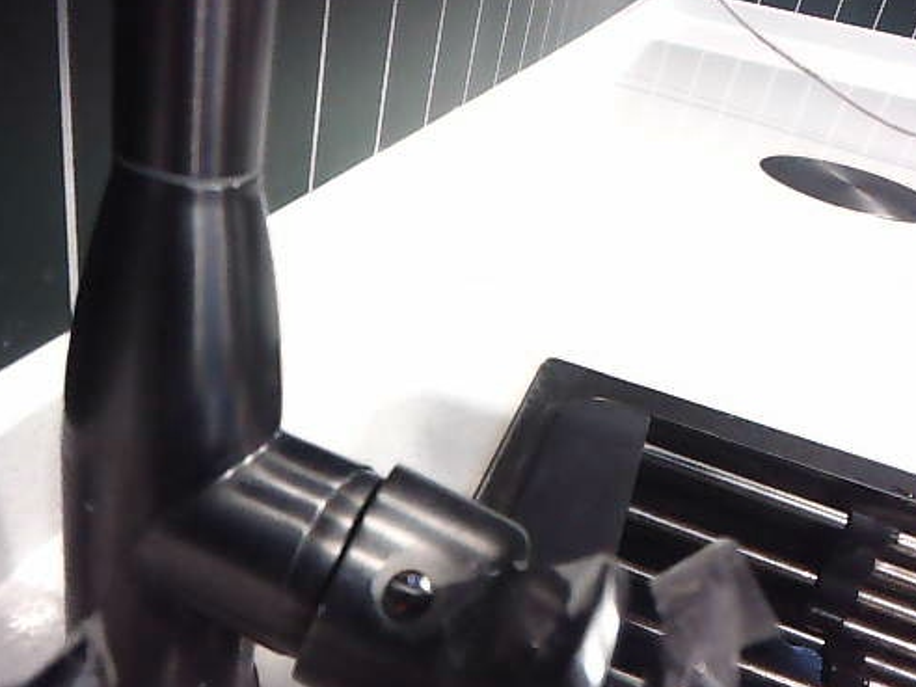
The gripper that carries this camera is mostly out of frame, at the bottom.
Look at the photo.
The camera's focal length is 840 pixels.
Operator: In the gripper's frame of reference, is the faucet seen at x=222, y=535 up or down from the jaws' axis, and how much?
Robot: 3 cm down
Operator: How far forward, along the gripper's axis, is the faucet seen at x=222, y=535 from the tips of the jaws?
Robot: 5 cm
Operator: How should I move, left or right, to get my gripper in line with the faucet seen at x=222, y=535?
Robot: Left
